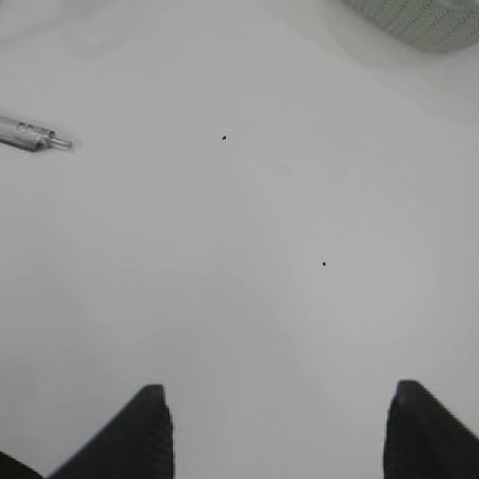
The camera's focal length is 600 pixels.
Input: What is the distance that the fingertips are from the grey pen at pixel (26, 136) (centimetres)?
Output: 31.1
